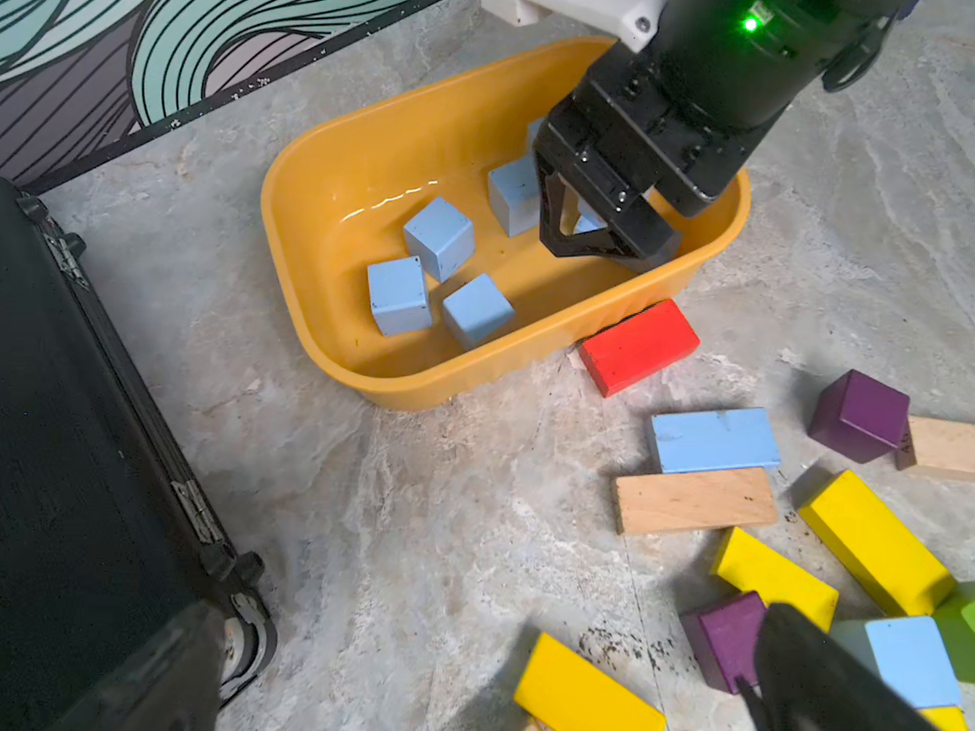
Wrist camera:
Along its longest axis, how long is the blue brick located at x=707, y=439, in cm? Leave out the unit.
Answer: 6.1
